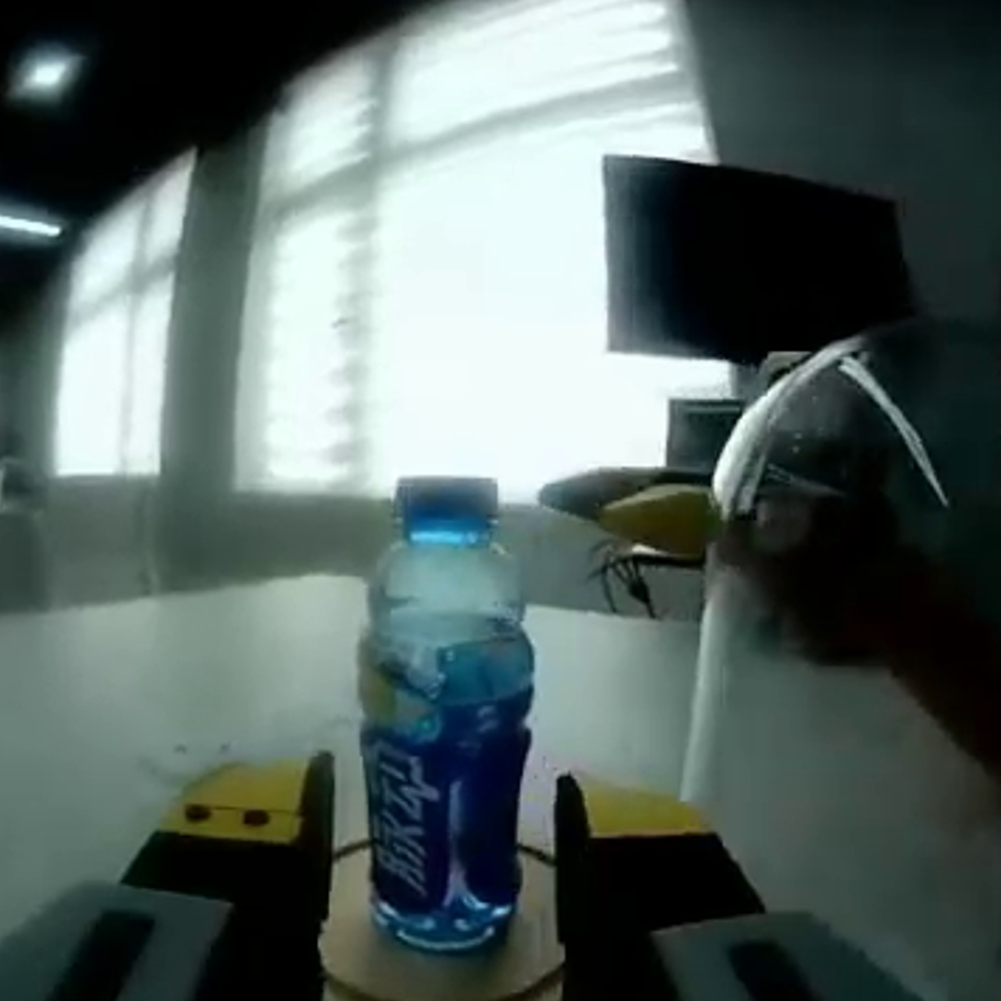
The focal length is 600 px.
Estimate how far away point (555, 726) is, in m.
0.519
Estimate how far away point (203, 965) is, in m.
0.048
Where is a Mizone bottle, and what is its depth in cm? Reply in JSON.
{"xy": [451, 715], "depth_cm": 20.5}
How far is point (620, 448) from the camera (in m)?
1.428
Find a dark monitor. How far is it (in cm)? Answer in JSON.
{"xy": [749, 265], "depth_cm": 91.9}
